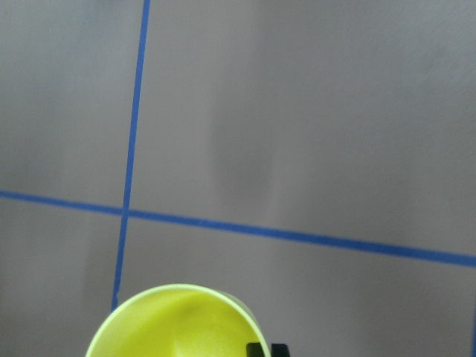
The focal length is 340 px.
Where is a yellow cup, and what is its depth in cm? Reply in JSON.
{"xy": [174, 320], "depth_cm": 20.8}
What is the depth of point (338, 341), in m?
0.351
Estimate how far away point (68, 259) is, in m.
0.477
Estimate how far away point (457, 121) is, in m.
0.334
